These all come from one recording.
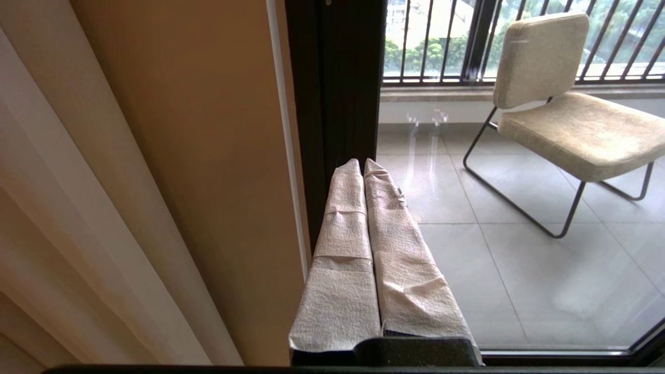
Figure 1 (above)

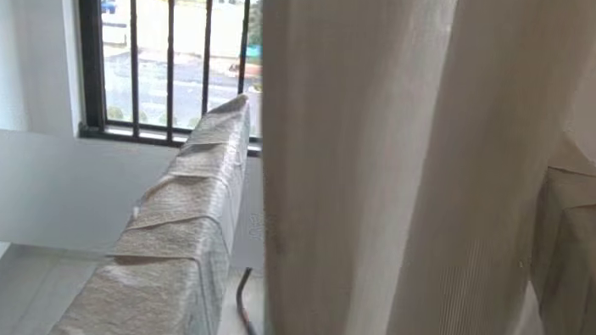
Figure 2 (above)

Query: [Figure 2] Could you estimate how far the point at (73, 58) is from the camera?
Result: About 185.3 cm.
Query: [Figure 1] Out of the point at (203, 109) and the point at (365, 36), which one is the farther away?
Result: The point at (365, 36).
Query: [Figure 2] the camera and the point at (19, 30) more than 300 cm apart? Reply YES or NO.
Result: NO.
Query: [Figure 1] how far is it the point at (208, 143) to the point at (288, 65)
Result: About 14.5 cm.
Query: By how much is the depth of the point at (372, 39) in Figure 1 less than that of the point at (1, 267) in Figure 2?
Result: 135.0 cm.
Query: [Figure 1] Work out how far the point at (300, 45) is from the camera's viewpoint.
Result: About 42.4 cm.
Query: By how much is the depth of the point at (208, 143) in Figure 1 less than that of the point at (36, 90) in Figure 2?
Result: 144.9 cm.
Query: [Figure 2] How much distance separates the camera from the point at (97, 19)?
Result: About 181.2 cm.
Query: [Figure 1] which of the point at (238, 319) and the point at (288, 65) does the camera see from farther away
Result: The point at (238, 319).
